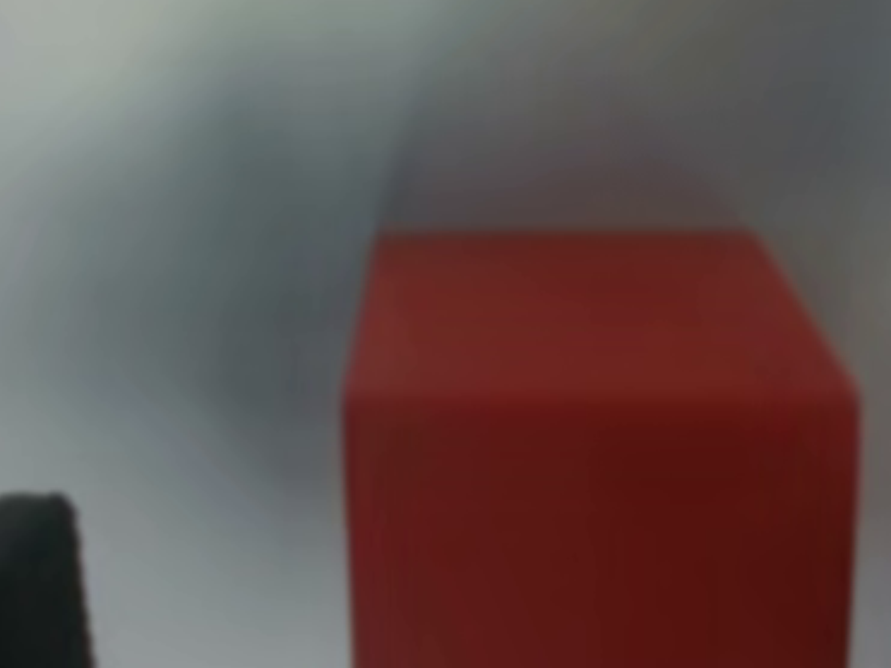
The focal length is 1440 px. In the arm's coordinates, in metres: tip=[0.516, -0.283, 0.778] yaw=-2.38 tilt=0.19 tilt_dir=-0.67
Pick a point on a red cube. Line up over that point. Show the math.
Red cube: at (601, 484)
Going straight down, the gripper lands at: (483, 563)
Offset right in the picture ~ 0.008 m
Offset up in the picture ~ 0.013 m
Picture right, in the arm's axes = (cos(yaw), sin(yaw)) = (cos(-2.38), sin(-2.38)) = (-0.724, -0.690)
Picture up, in the arm's axes = (-sin(yaw), cos(yaw)) = (0.690, -0.724)
Move = offset right * picture right + offset up * picture up = 0.008 * (-0.724, -0.690) + 0.013 * (0.690, -0.724) = (0.003, -0.015) m
New position = tip + move = (0.516, -0.283) + (0.003, -0.015) = (0.519, -0.298) m
Distance to move = sqrt(0.003**2 + (-0.015)**2) = 0.015 m
Lined up to begin with (within 0.02 m)? 0.015 < 0.02, so yes
